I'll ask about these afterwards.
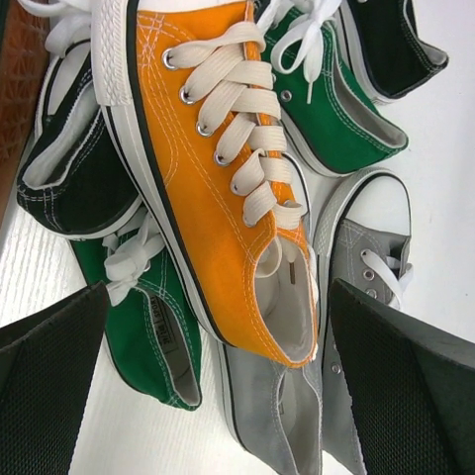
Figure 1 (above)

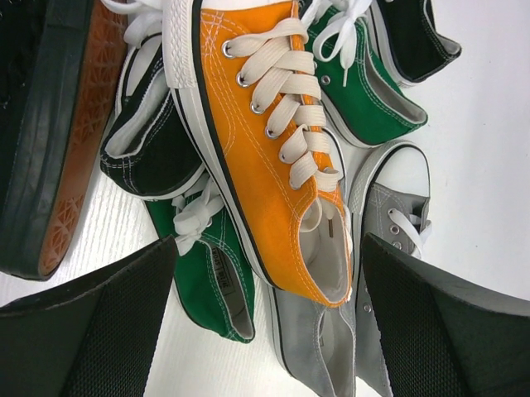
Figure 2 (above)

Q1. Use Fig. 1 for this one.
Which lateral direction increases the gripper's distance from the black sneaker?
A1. Right

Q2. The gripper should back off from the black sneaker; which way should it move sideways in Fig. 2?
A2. Right

